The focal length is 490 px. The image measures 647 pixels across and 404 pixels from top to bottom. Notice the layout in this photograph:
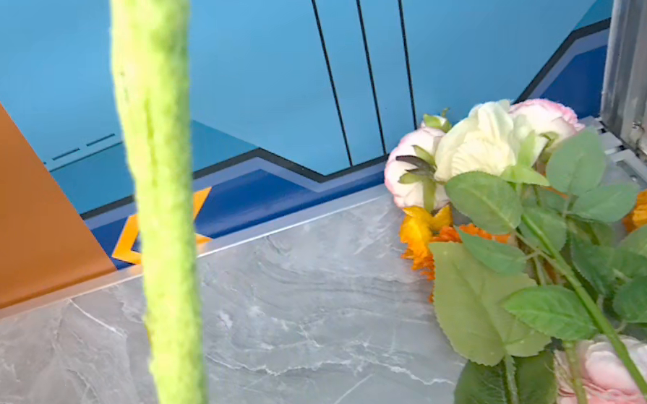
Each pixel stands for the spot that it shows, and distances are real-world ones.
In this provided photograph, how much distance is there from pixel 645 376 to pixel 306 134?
0.339 m

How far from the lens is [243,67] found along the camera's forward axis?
1.601 feet

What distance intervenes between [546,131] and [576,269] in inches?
4.31

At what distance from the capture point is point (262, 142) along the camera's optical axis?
21.36 inches

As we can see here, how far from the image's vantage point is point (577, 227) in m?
0.418

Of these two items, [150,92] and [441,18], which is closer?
[150,92]

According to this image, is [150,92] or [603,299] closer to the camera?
[150,92]

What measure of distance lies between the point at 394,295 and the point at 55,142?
37.8 centimetres

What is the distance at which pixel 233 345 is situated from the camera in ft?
1.503

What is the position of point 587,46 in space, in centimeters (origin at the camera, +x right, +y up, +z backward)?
(24.0, 13.7, -56.1)

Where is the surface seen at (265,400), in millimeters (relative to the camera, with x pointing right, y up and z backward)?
(-52, -161, -412)

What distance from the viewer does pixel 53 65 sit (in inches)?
17.24

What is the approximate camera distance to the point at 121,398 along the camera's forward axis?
43.7 cm

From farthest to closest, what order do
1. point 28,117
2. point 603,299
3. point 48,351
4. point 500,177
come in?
point 48,351 > point 28,117 > point 500,177 > point 603,299

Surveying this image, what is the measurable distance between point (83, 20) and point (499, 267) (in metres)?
0.397

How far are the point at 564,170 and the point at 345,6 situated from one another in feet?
0.731

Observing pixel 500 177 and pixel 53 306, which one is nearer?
pixel 500 177

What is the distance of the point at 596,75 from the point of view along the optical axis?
1.910 ft

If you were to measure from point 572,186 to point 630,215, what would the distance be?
0.049m

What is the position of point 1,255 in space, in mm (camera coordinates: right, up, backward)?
(-419, -63, -552)

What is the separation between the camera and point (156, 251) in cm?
5.7

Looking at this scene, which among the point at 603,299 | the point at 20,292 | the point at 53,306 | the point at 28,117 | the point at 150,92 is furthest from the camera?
the point at 20,292

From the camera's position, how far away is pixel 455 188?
1.348 ft
